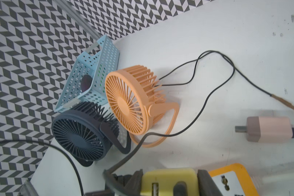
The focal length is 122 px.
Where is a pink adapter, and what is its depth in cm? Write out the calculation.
Position in the image: (268, 128)
Endpoints: (269, 143), (270, 116)
Span in the image = √((270 - 269)² + (143 - 116)²) = 27 px
Physical span ≈ 3.6 cm
Distance from the camera = focal length × physical span / span in the image = 122 × 3.6 / 27 = 16.3 cm
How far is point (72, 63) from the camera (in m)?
0.600
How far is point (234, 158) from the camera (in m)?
0.191
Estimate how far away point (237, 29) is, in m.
0.292
